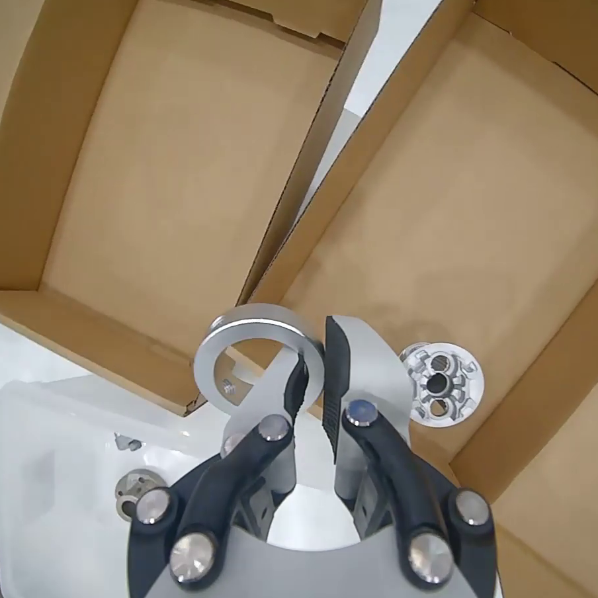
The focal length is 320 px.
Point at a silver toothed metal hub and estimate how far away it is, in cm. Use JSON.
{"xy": [446, 377], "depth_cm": 24.3}
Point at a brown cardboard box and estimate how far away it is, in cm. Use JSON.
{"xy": [141, 137], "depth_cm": 27.4}
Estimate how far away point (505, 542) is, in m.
0.207
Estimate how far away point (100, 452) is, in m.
0.310
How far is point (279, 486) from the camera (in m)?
0.089
